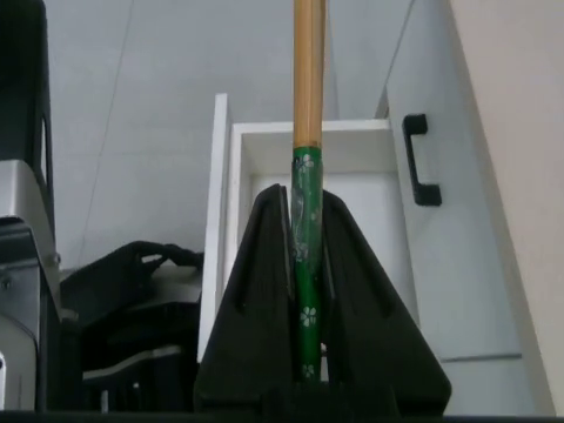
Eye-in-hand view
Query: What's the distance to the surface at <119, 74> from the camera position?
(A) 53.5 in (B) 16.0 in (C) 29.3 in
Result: A
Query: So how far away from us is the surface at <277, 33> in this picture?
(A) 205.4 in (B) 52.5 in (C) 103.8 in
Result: B
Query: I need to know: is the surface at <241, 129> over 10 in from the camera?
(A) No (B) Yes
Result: B
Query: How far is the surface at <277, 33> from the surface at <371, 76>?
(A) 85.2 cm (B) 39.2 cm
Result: A
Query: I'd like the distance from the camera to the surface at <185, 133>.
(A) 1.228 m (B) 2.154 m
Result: A
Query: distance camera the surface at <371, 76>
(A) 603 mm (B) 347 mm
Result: A
